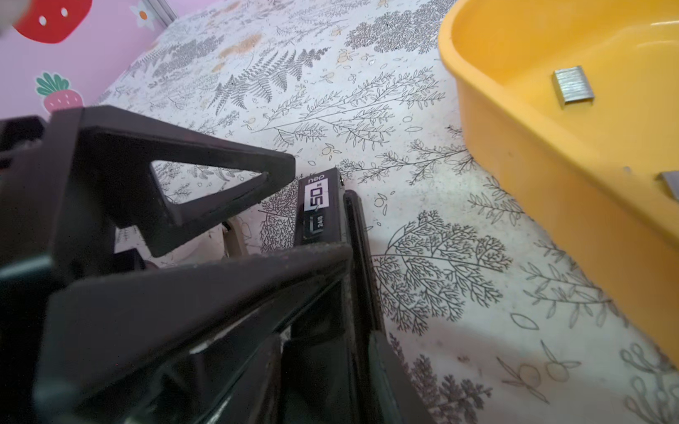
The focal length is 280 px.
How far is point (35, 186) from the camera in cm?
6.8

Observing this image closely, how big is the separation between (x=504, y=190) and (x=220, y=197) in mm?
143

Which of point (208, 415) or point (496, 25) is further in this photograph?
point (496, 25)

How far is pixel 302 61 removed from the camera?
0.975 feet

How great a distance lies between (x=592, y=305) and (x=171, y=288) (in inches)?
5.68

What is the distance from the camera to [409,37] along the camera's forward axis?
0.250m

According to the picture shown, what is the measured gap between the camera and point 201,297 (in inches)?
2.48

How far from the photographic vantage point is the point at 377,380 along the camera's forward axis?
8.1 cm

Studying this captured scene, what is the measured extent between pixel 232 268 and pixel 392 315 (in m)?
0.089

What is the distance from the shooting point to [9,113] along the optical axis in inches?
17.79

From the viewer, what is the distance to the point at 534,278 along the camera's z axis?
125 millimetres

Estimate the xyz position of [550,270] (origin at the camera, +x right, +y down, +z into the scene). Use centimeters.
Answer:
(8.8, 2.2, 12.4)

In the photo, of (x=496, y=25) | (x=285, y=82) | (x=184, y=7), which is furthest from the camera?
(x=184, y=7)

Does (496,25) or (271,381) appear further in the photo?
(496,25)

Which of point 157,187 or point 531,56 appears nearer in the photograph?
point 157,187

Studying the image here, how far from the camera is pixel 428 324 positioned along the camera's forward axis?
0.424 ft

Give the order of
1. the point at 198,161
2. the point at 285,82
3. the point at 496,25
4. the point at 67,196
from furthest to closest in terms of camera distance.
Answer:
the point at 285,82, the point at 496,25, the point at 198,161, the point at 67,196

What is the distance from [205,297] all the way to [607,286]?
12.9cm

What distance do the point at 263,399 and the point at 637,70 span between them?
0.736ft

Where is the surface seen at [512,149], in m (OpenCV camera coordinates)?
(0.065, -0.023, 0.108)

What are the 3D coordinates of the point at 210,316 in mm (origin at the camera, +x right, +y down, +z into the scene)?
(-29, 21, 62)

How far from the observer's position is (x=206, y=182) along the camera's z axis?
0.799 ft

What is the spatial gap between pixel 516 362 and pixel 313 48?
12.35 inches
